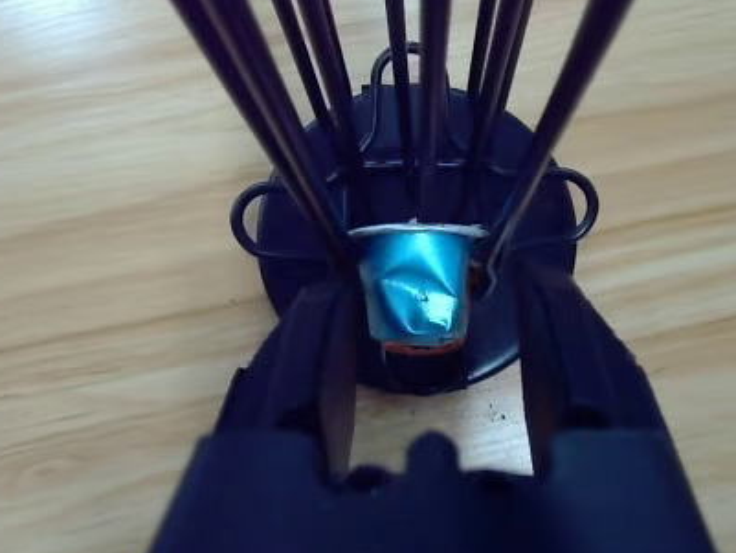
If I'm looking through this camera, how far away is the point at (160, 234) in inches?
around 8.1 inches
Give an estimate of the distance between the point at (692, 191) and the point at (160, 234). (Unit: inches)
around 7.7 inches
Let me know whether the point at (459, 78) is farther from the camera than 20 inches. True or false?
false
